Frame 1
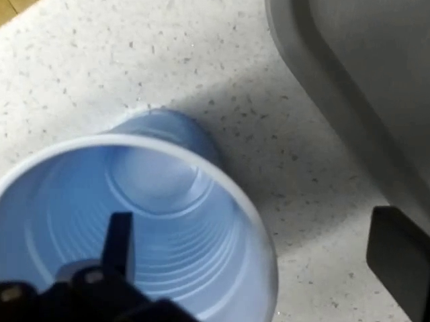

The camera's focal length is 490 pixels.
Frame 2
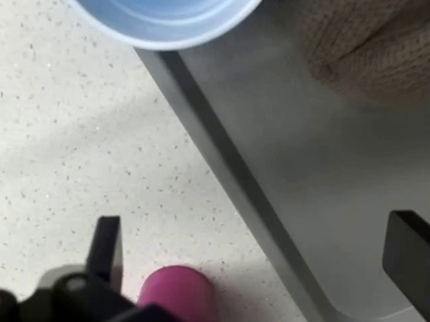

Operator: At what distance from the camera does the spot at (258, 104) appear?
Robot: About 330 mm.
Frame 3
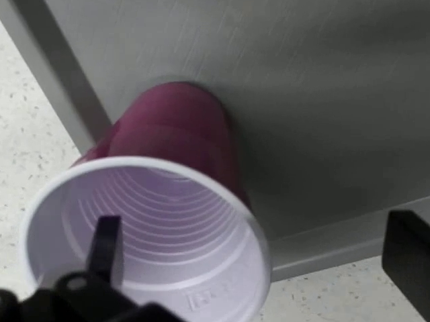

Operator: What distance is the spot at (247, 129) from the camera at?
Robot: About 279 mm.
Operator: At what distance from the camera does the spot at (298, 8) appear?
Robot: About 248 mm.
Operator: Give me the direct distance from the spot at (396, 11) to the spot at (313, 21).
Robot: About 38 mm.
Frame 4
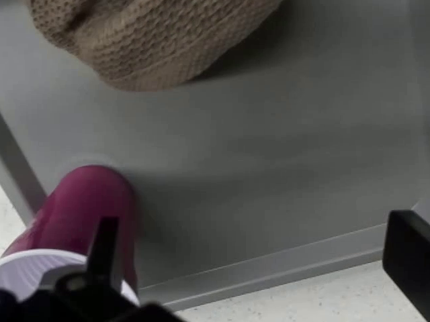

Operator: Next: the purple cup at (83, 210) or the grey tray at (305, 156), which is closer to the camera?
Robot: The purple cup.
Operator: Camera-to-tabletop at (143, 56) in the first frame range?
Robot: About 240 mm.
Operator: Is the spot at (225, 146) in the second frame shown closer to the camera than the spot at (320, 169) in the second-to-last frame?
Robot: No.
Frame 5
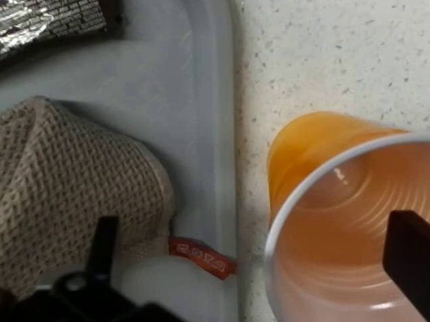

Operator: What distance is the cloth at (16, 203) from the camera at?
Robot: About 199 mm.
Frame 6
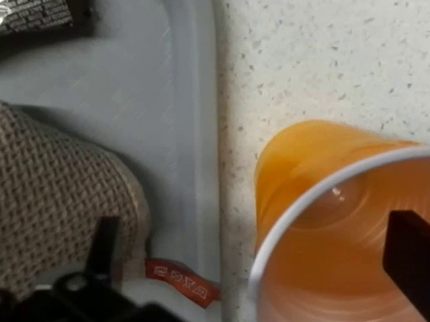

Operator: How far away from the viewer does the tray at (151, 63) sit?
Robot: About 230 mm.
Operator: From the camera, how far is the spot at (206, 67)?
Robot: About 219 mm.
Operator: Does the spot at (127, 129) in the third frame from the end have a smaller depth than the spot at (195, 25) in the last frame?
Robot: No.
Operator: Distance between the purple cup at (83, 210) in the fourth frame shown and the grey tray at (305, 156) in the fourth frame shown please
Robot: About 160 mm.
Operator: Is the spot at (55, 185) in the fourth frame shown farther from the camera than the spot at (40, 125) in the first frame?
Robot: Yes.
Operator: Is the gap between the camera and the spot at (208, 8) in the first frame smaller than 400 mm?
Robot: Yes.
